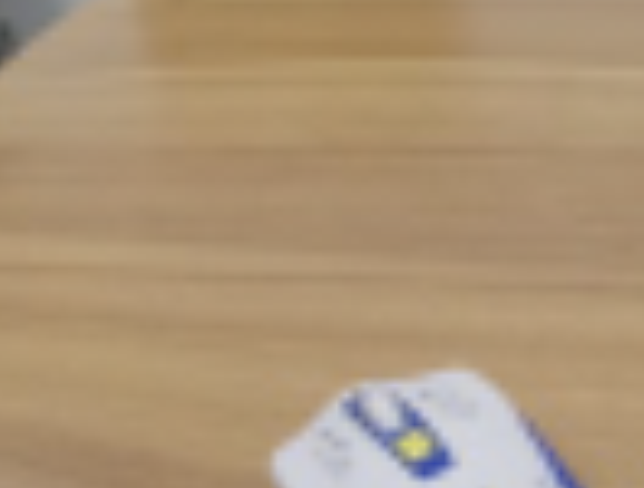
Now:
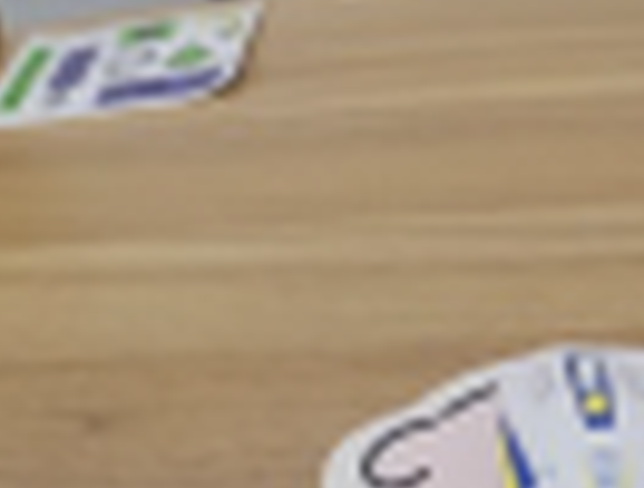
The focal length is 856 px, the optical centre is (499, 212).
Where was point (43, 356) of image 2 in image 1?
out of view
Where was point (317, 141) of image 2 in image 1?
out of view
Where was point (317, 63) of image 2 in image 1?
out of view
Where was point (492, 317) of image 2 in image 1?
out of view
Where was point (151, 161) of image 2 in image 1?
out of view
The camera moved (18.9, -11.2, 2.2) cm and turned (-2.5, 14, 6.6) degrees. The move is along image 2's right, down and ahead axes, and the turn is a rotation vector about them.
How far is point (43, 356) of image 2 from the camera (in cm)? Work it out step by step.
In image 1: out of view, so can't triangulate
Depth by eye ≈ 34.6 cm
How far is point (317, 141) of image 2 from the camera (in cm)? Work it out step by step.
In image 1: out of view, so can't triangulate
Depth by eye ≈ 48.0 cm
